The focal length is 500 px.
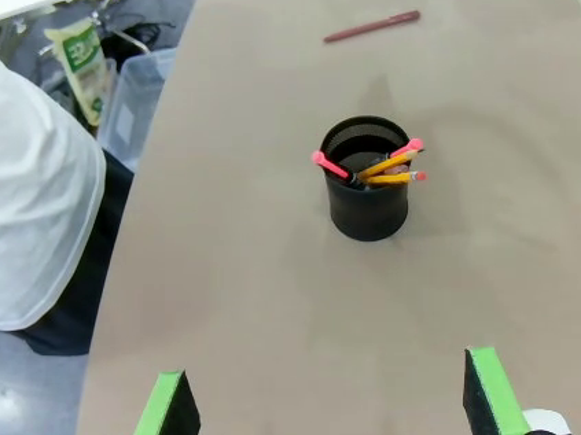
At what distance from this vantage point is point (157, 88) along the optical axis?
1.958m

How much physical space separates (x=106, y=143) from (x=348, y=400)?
152.0cm

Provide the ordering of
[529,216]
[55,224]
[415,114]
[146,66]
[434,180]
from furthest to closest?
1. [146,66]
2. [55,224]
3. [415,114]
4. [434,180]
5. [529,216]

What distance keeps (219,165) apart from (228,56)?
0.183m

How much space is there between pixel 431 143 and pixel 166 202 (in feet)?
1.023

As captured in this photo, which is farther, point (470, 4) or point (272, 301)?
point (470, 4)

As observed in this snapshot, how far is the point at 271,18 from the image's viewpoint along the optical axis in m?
0.691

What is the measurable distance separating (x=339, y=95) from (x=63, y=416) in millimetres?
1406

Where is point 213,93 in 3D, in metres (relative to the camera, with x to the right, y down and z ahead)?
(-0.102, -0.162, 0.638)

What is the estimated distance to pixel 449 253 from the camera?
48.2 centimetres

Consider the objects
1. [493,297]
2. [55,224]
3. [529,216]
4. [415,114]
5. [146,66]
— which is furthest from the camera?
[146,66]

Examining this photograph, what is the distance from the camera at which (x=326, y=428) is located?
42.4cm

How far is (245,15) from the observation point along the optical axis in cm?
70.5

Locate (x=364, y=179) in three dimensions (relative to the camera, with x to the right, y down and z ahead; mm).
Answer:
(64, -34, 428)

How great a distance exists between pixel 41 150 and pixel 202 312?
308mm

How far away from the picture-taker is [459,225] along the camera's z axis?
19.46 inches

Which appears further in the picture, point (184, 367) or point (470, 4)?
point (470, 4)

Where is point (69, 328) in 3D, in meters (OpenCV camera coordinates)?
(-0.355, 0.174, 0.731)

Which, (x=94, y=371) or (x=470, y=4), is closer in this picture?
(x=94, y=371)

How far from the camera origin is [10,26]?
2719 millimetres

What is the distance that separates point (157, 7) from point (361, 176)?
229.4cm

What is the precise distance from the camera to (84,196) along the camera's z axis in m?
0.677

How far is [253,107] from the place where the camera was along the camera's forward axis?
0.614m
